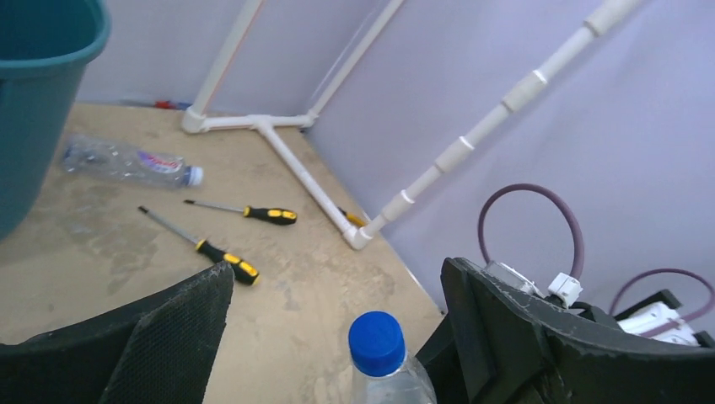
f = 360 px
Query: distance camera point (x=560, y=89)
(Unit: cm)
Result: 69.7 cm
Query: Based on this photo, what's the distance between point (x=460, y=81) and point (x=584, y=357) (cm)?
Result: 81.3 cm
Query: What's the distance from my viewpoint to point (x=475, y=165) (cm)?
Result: 80.9 cm
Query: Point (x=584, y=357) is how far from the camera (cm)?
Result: 6.1 cm
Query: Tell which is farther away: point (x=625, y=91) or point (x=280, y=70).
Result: point (x=280, y=70)
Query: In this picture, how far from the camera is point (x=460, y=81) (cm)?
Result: 79.7 cm
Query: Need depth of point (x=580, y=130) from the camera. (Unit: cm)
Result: 69.1 cm
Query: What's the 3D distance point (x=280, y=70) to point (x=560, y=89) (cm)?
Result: 60.7 cm
